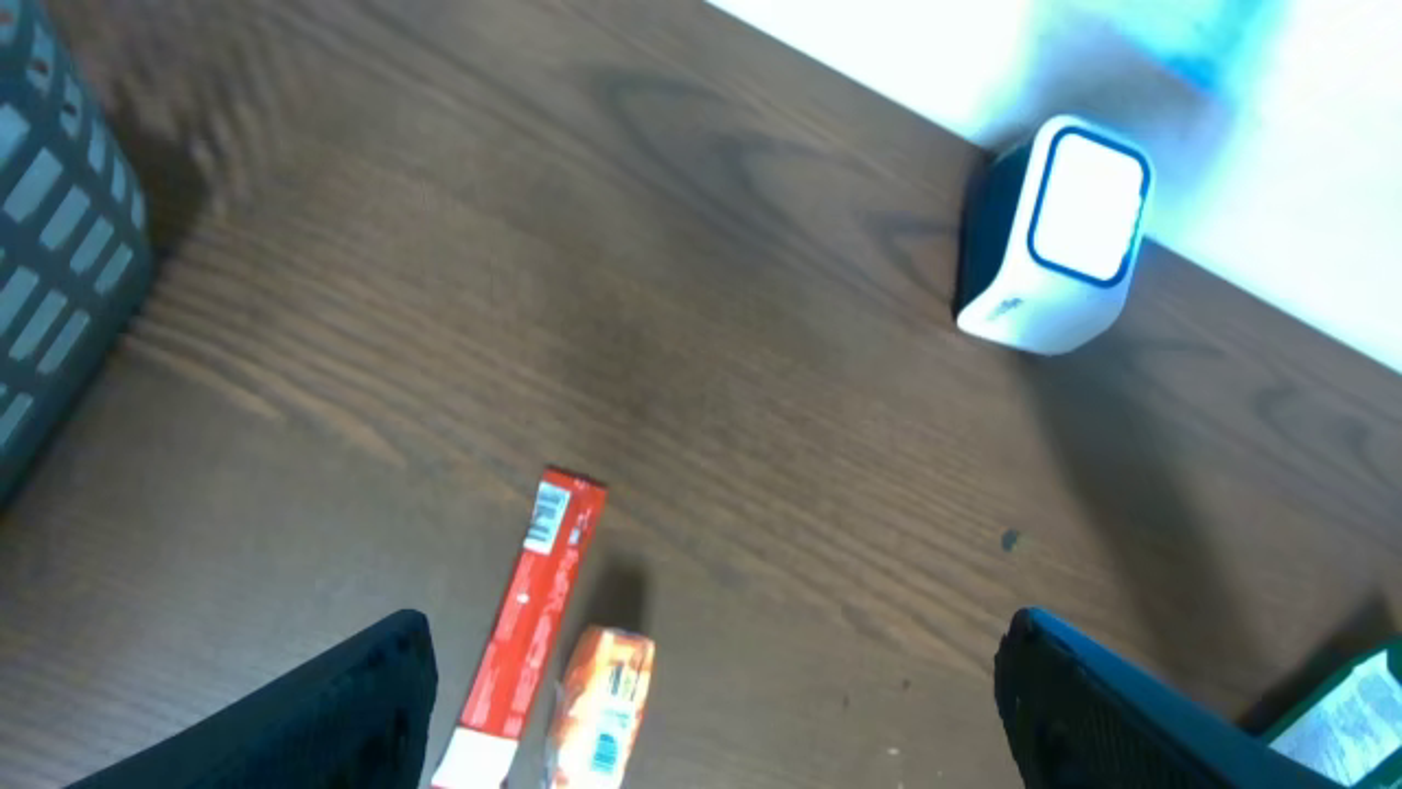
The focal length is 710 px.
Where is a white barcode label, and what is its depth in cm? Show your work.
Pixel: (553, 496)
Edge pixels: (538, 550), (555, 487)
Size in the image = sqrt((555 - 538)^2 + (550 - 487)^2) = 65 px
Physical size ≈ 3.2 cm
Distance from the camera = focal length * physical size / size in the image = 710 * 3.2 / 65 = 35.0 cm
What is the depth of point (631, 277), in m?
0.405
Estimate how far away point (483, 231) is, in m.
0.385
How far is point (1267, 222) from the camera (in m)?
0.498
